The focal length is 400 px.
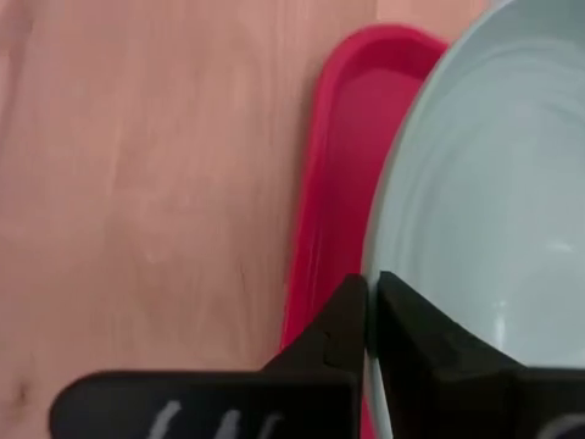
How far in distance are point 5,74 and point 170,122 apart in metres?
0.074

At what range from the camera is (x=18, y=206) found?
0.191 metres

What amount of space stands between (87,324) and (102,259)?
0.104 ft

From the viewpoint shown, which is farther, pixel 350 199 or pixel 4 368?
pixel 350 199

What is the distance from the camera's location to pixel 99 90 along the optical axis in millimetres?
208

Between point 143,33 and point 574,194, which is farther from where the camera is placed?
point 143,33

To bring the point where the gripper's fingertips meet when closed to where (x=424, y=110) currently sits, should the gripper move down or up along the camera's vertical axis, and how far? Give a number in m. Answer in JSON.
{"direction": "up", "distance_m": 0.054}

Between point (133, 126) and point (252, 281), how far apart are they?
0.339ft

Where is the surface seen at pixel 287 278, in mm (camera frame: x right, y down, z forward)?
(-3, 34, 228)

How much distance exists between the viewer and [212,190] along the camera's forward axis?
0.221 meters

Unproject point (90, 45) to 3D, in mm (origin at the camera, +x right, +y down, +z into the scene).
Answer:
(-103, -89, 209)

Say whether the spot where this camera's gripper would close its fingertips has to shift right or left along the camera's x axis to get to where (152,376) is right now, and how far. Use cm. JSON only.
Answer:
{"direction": "left", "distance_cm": 3.2}

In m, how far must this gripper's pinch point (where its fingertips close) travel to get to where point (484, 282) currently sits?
0.071

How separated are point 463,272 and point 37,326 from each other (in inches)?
7.42

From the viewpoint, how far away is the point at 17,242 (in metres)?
0.189

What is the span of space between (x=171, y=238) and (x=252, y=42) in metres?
0.126

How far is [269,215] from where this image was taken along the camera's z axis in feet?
0.753

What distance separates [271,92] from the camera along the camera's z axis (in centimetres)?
23.9

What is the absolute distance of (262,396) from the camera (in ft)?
0.113

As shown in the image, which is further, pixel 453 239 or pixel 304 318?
pixel 304 318

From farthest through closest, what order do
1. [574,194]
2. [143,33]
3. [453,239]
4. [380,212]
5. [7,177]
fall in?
[143,33] > [7,177] > [574,194] > [453,239] > [380,212]

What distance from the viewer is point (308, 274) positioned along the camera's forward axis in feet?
0.727

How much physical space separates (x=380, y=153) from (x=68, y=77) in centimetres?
18.1

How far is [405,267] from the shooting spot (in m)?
0.131

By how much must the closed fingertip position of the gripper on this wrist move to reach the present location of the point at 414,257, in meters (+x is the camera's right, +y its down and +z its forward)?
(0.023, -0.006, 0.026)

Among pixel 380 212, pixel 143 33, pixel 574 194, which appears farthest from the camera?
pixel 143 33

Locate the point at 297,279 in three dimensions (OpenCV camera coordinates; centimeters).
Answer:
(0.3, 3.2, 20.8)
